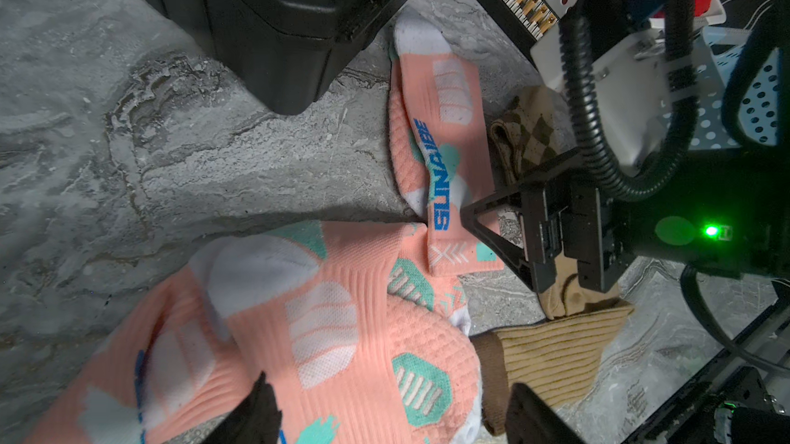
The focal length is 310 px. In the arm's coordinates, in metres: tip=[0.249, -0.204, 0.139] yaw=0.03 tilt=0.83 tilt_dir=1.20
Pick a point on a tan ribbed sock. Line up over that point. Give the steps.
Tan ribbed sock: pixel (556, 349)
Going straight down, the gripper lands at: (327, 362)
Offset right in the picture ≈ 0.203 m
Offset up in the picture ≈ 0.000 m
Picture right, in the arm's axes = (cos(yaw), sin(yaw)) = (cos(0.03), sin(0.03)) = (1.000, 0.030)
Picture up, in the arm's axes = (-sin(yaw), cos(yaw)) = (-0.030, 1.000)
Move = offset right × picture right + offset up × picture up = 0.203 × (1.000, 0.030) + 0.000 × (-0.030, 1.000) = (0.203, 0.006) m
Goal = tip + move = (0.249, -0.204) + (0.203, 0.006) = (0.452, -0.198) m
Length of the move = √(0.203² + 0.006²) = 0.203 m
Lined up already (within 0.02 m)? 0.203 ≥ 0.02, so no
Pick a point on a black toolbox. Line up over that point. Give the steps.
Black toolbox: pixel (269, 28)
Going straight down, the gripper lands at: (327, 362)
Offset right in the picture ≈ -0.050 m
Offset up in the picture ≈ 0.145 m
Picture right, in the arm's axes = (cos(yaw), sin(yaw)) = (cos(0.03), sin(0.03)) = (1.000, 0.030)
Picture up, in the arm's axes = (-sin(yaw), cos(yaw)) = (-0.030, 1.000)
Move = offset right × picture right + offset up × picture up = -0.050 × (1.000, 0.030) + 0.145 × (-0.030, 1.000) = (-0.054, 0.143) m
Goal = tip + move = (0.249, -0.204) + (-0.054, 0.143) = (0.195, -0.061) m
Length of the move = √((-0.054)² + 0.143²) = 0.153 m
Lined up already (within 0.02 m)? 0.153 ≥ 0.02, so no
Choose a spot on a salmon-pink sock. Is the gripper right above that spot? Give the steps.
Salmon-pink sock: pixel (322, 329)
Going straight down, the gripper lands at: (327, 362)
Offset right in the picture ≈ -0.004 m
Offset up in the picture ≈ 0.019 m
Picture right, in the arm's axes = (cos(yaw), sin(yaw)) = (cos(0.03), sin(0.03)) = (1.000, 0.030)
Picture up, in the arm's axes = (-sin(yaw), cos(yaw)) = (-0.030, 1.000)
Move = offset right × picture right + offset up × picture up = -0.004 × (1.000, 0.030) + 0.019 × (-0.030, 1.000) = (-0.005, 0.019) m
Goal = tip + move = (0.249, -0.204) + (-0.005, 0.019) = (0.244, -0.185) m
Length of the move = √((-0.005)² + 0.019²) = 0.01965 m
Lined up (within 0.02 m)? 0.01965 < 0.02, so yes
